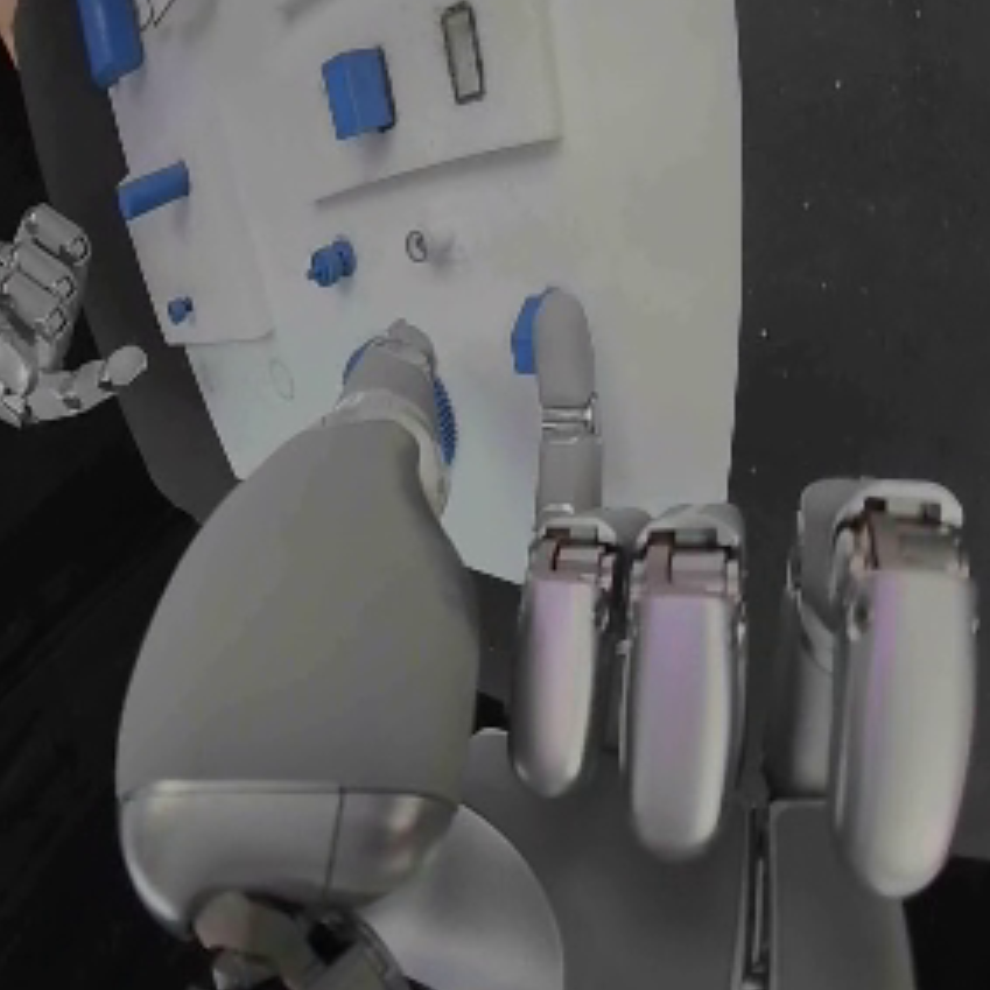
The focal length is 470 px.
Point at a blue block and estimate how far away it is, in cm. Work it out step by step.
Location: (358, 85)
Opposite edges: (351, 55), (367, 130)
Apparent span = √((367 - 351)² + (130 - 55)²) = 77 px
Real span ≈ 2.1 cm
Depth = focal length · real span / apparent span = 470 · 2.1 / 77 = 12.8 cm
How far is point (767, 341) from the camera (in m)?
0.13
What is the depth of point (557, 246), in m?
0.14
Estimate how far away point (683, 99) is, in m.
0.11
